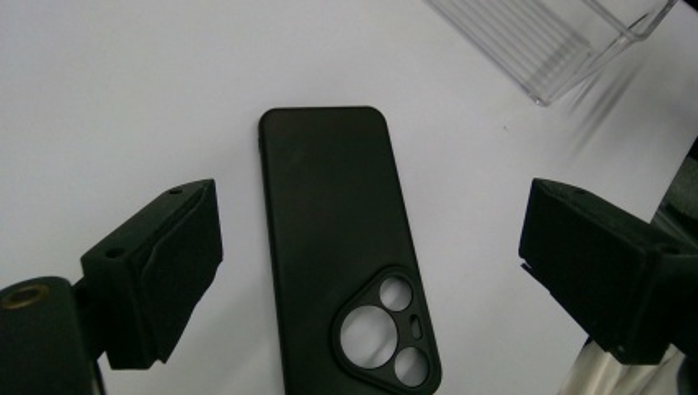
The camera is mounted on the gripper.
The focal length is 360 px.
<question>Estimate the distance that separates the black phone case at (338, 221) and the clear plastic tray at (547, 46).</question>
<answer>~0.238 meters.</answer>
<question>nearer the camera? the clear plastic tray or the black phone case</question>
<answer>The black phone case.</answer>
